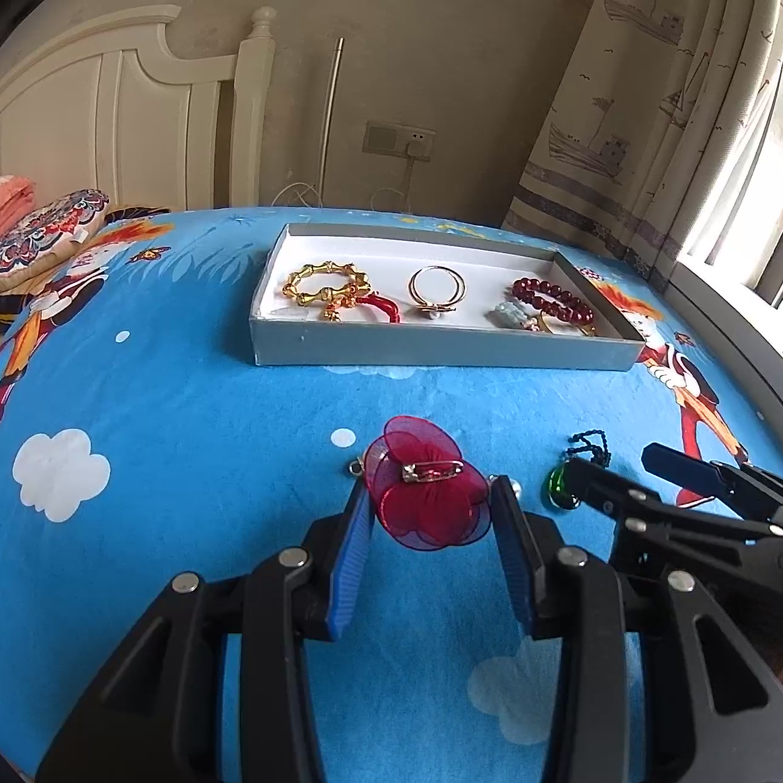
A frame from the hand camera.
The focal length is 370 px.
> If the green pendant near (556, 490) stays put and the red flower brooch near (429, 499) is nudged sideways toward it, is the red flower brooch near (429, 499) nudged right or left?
right
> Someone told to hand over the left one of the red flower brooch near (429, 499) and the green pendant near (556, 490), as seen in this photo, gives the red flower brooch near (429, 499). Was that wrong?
no
